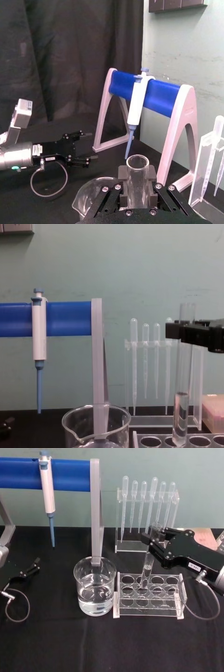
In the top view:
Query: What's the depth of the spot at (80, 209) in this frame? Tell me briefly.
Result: Its depth is about 29.4 cm.
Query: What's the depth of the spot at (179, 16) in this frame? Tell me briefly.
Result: Its depth is about 75.4 cm.
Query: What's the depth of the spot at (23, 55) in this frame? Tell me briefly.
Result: Its depth is about 72.4 cm.
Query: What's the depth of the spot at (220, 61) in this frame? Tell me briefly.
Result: Its depth is about 65.8 cm.
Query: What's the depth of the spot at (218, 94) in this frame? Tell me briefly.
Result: Its depth is about 69.3 cm.
